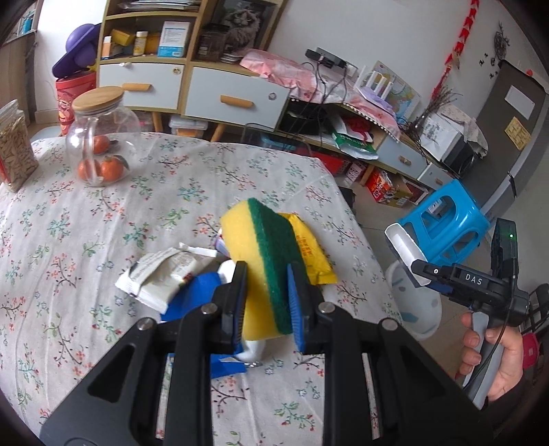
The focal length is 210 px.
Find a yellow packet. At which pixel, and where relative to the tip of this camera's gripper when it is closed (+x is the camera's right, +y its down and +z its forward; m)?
(312, 250), offset (0.064, 0.013, 0.153)

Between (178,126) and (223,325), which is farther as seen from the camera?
(178,126)

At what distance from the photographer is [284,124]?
807mm

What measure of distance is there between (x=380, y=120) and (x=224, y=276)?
3.290 ft

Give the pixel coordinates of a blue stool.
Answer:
(443,223)

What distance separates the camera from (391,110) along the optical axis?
850mm

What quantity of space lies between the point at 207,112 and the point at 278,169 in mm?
482

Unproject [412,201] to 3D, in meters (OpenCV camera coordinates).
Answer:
(1.122, -0.113, 1.337)

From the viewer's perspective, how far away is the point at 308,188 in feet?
1.326

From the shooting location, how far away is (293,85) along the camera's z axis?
66.9 cm

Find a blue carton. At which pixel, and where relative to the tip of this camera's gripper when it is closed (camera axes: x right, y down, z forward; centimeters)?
(196, 298), offset (-6.7, 4.4, 5.2)

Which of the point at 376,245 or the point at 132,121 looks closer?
the point at 132,121

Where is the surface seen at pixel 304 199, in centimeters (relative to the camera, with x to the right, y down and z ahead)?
(6.8, -3.0, 37.8)

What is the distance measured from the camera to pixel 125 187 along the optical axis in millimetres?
258

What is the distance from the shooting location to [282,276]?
0.355ft

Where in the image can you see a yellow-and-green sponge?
(261, 254)

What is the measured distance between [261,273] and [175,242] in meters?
0.177

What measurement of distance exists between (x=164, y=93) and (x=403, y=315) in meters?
1.040

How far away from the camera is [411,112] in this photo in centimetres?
101.6

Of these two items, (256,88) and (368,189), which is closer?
(256,88)

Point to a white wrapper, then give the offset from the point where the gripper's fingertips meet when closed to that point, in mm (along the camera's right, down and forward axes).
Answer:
(161, 274), offset (-103, 23, 54)

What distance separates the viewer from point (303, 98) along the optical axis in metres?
0.710
